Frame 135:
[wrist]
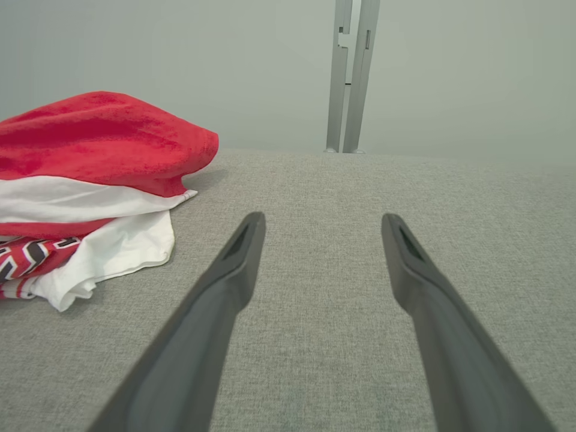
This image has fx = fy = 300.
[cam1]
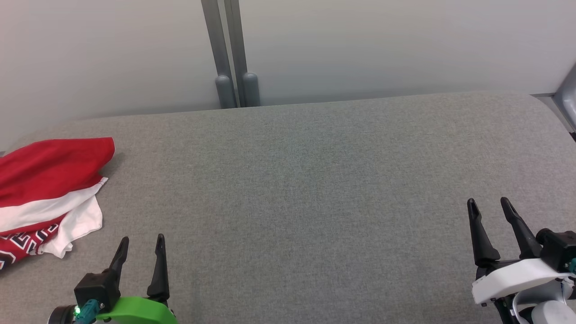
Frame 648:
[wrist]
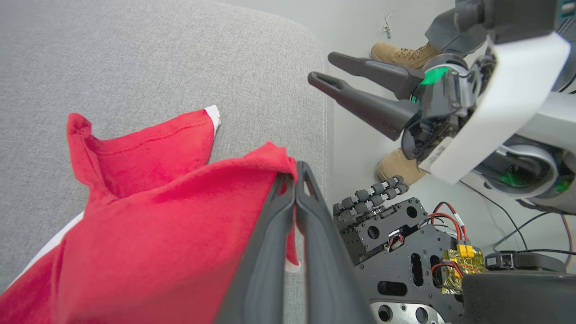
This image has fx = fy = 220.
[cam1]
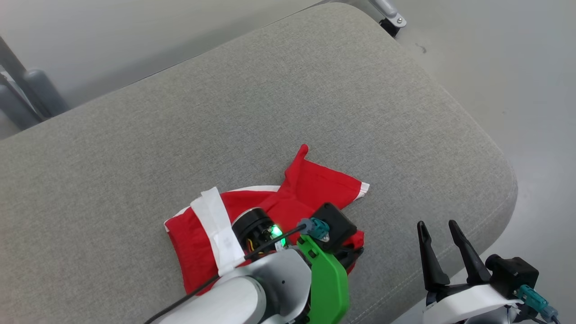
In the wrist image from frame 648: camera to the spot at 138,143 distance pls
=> 20.7 centimetres
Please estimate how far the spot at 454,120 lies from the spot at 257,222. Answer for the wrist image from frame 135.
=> 72.5 centimetres
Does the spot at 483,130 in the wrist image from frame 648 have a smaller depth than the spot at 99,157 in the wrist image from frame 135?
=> yes
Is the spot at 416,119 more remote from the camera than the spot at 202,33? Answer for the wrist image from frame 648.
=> no
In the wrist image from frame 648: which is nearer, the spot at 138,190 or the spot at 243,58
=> the spot at 138,190
